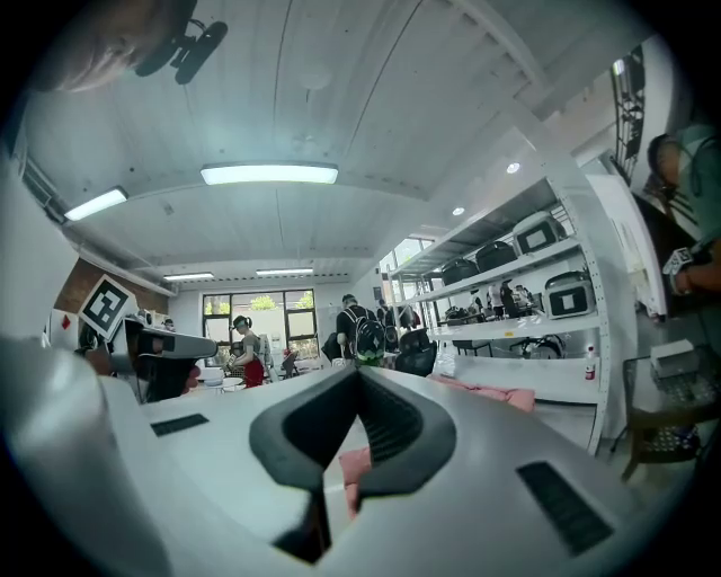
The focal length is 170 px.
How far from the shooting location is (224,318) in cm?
429.4

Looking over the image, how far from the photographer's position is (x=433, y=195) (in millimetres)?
2005

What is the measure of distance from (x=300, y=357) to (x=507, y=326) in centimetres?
507.9

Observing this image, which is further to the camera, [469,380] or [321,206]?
[321,206]

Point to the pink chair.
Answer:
(496, 394)

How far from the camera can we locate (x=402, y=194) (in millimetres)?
1933

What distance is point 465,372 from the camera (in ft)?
4.444

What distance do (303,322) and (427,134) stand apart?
17.269 feet

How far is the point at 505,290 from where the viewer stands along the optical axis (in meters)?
2.462

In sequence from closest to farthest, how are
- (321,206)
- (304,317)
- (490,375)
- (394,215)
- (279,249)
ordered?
1. (490,375)
2. (321,206)
3. (394,215)
4. (279,249)
5. (304,317)

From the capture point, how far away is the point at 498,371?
1.152 meters

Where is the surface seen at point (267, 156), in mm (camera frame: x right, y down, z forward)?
(-904, -1242, 1289)

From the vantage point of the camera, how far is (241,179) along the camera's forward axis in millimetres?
1130

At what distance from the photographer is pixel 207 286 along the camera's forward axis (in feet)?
13.580

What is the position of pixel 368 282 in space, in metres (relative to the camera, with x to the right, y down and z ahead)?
(0.280, -0.069, 5.904)

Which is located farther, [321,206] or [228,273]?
[228,273]

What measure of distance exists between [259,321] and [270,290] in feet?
3.351

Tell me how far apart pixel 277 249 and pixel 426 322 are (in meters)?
5.580
